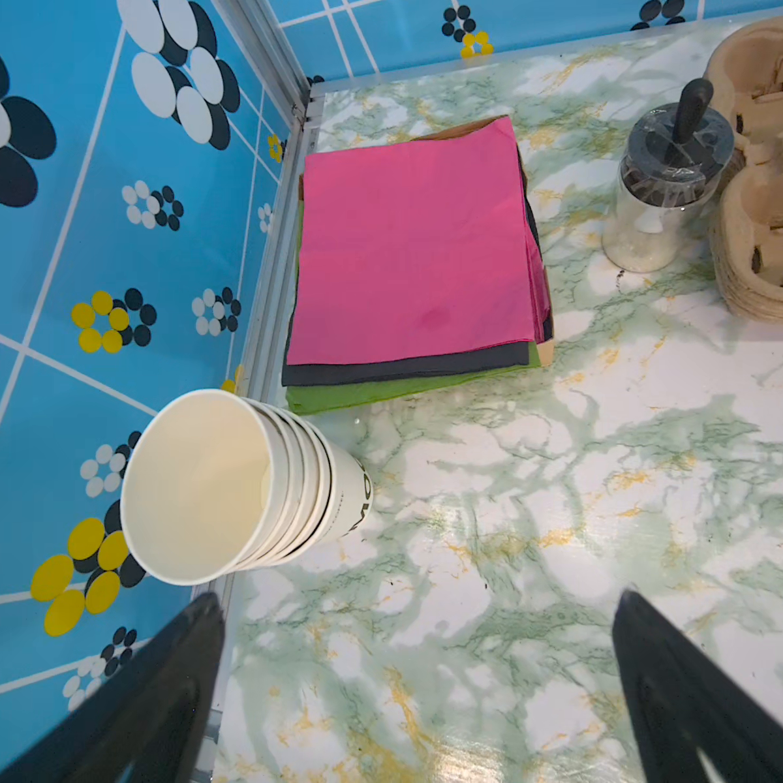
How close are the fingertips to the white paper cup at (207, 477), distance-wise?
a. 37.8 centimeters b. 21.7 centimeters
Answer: b.
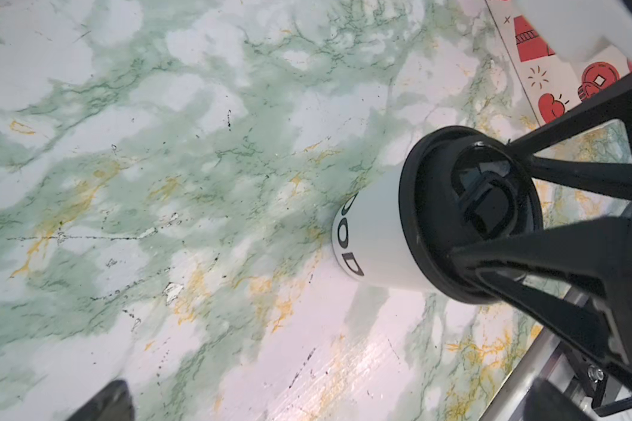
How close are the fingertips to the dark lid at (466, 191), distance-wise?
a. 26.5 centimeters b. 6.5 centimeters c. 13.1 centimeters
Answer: c.
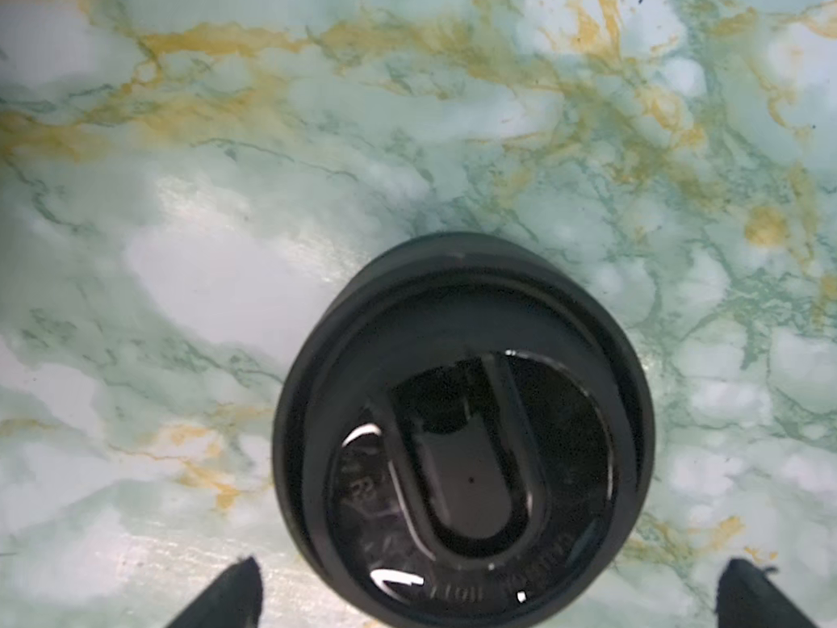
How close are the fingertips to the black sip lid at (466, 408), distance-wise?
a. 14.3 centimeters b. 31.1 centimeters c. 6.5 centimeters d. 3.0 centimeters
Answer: d.
